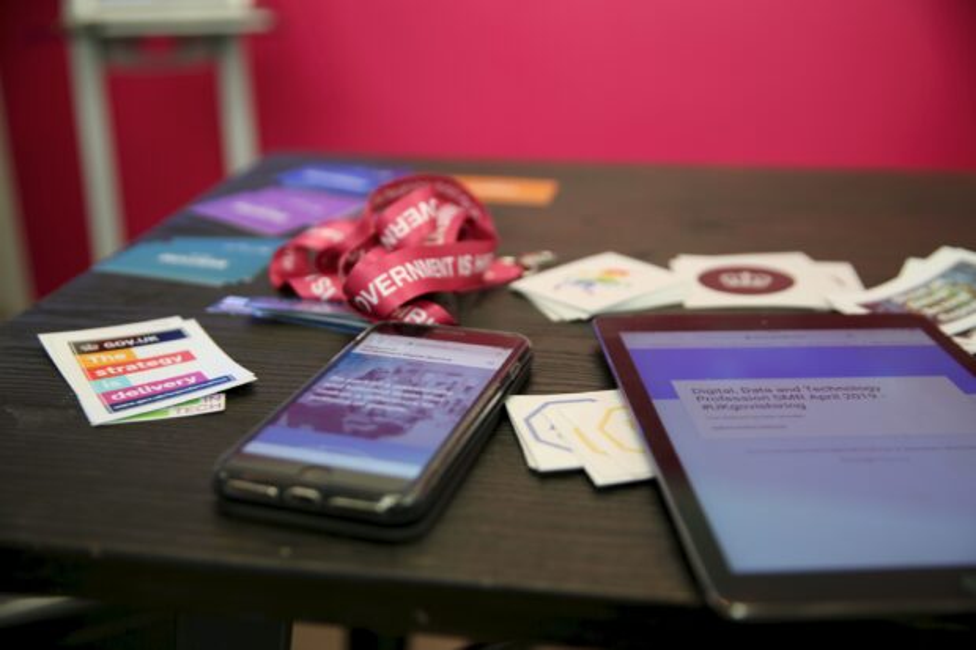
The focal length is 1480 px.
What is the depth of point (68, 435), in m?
0.55
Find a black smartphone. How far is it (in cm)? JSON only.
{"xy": [378, 433], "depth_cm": 53.0}
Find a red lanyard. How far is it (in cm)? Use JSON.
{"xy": [399, 254], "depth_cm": 66.3}
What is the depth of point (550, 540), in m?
0.50
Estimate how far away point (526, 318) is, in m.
0.66
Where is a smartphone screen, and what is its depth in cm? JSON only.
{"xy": [383, 406], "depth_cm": 54.9}
